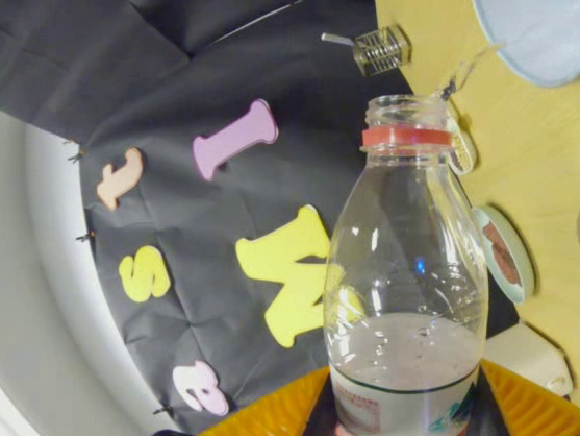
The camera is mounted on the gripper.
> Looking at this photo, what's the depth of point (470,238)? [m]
The camera is 0.096 meters from point (470,238).
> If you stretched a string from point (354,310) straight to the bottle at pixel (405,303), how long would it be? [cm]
I get 1.7 centimeters.
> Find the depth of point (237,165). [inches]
Its depth is about 35.4 inches.
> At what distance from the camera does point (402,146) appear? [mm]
Maybe 100 millimeters.
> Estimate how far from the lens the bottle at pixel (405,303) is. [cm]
I'd estimate 9.3 centimeters.
